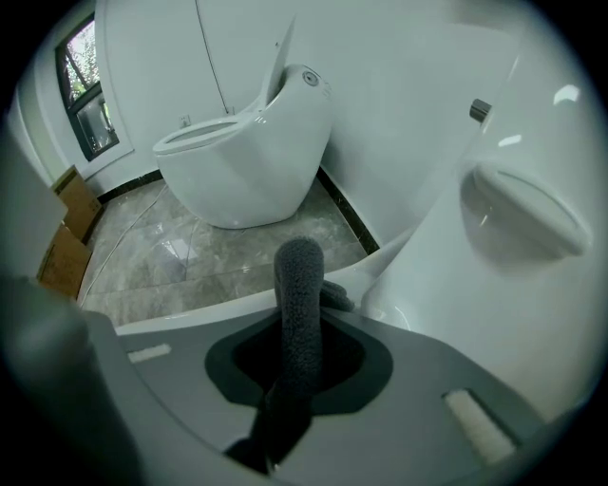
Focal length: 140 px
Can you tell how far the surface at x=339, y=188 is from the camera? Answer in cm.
74.9

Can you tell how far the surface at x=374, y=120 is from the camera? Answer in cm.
40.6

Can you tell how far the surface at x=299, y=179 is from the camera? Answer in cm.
49.5

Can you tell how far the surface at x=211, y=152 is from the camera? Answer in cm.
31.8

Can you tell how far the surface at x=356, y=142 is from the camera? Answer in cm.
53.3

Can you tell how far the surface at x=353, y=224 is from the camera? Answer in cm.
70.0

